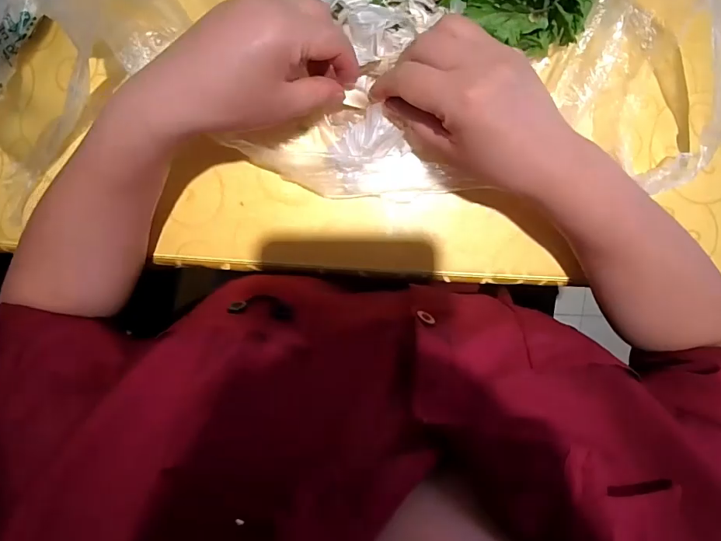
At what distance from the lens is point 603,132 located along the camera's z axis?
31.6 cm

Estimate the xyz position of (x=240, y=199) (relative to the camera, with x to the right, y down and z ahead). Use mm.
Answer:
(-85, -49, 326)

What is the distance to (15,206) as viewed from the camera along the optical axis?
0.323 m

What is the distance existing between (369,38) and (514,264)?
18.6 cm

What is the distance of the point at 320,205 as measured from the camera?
329mm

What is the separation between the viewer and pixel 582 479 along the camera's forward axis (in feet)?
0.573

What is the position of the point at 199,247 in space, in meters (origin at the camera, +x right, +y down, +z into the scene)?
(-0.115, -0.016, 0.328)

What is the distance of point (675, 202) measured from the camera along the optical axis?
330 millimetres

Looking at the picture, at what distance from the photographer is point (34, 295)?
0.830 feet

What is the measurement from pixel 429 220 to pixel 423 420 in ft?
0.514

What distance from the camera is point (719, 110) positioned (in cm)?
26.0

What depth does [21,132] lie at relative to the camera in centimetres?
31.3

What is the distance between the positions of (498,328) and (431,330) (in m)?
0.044

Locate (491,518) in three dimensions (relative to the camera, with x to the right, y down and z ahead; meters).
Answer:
(0.055, 0.108, 0.180)

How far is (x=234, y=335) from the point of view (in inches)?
9.62
